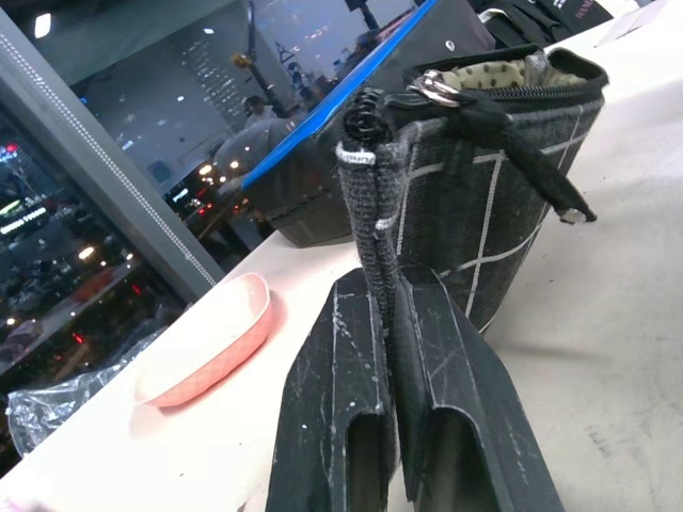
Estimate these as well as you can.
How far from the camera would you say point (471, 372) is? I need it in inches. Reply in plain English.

From where the picture was taken, point (471, 372) is about 2.4 in away.

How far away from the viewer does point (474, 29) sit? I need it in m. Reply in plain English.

The camera sees point (474, 29) at a depth of 0.534 m.

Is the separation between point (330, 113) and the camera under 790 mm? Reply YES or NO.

YES

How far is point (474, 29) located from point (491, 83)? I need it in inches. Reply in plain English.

Straight-line distance, point (474, 29) to point (491, 83): 17.1 in.

